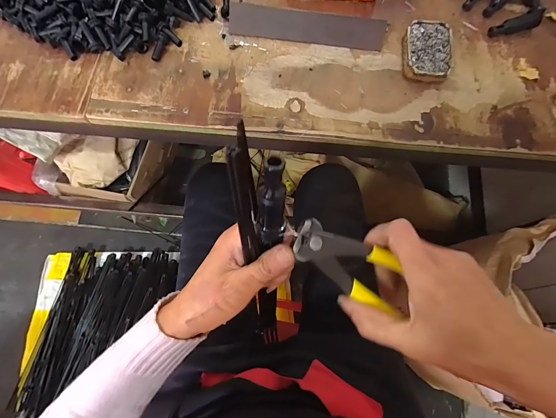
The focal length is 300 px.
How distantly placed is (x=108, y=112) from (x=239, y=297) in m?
0.32

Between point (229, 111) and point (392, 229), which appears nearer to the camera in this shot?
point (392, 229)

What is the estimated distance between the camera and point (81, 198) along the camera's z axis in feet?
3.10

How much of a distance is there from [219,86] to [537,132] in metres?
0.42

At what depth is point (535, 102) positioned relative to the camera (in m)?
0.40

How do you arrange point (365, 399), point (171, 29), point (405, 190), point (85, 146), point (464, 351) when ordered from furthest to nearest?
point (405, 190) → point (85, 146) → point (171, 29) → point (365, 399) → point (464, 351)

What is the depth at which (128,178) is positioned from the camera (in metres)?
0.96

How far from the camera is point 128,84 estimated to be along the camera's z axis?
16.35 inches

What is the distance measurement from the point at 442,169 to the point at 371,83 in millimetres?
827

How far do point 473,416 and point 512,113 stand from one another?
92.5 centimetres

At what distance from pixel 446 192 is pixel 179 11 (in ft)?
3.37

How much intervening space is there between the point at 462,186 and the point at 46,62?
1147 mm

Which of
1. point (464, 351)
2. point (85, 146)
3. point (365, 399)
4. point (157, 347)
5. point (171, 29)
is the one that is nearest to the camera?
point (464, 351)

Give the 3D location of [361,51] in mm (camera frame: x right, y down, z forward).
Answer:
(118, -222, 429)

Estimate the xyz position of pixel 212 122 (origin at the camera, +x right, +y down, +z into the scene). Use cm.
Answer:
(-8.6, -11.4, 40.0)

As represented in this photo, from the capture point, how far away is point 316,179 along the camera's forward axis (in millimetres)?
493

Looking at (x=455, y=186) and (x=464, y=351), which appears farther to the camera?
(x=455, y=186)

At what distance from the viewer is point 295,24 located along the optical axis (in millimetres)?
429

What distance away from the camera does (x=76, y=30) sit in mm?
417

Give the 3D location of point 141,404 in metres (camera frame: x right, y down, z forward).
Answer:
(-0.131, 0.187, 0.292)

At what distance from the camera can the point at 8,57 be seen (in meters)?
0.42

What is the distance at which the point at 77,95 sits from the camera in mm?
410

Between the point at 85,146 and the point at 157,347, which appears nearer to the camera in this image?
the point at 157,347
